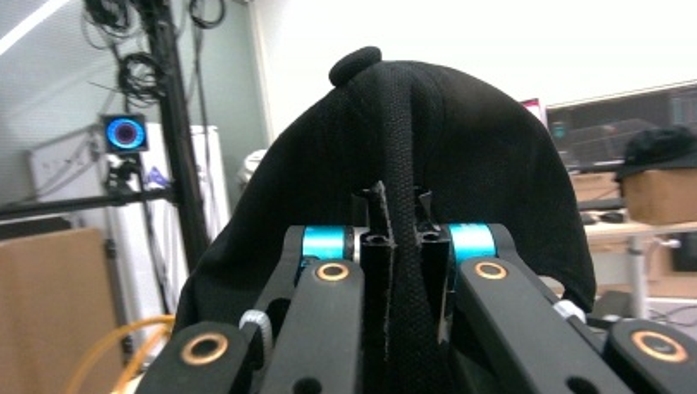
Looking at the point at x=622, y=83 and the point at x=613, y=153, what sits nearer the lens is the point at x=613, y=153.
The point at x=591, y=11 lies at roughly 2.2 metres from the camera.
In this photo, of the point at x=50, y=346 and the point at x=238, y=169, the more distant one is the point at x=238, y=169.
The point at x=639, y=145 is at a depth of 1.3 metres.
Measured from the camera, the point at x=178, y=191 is 1.4 metres away.
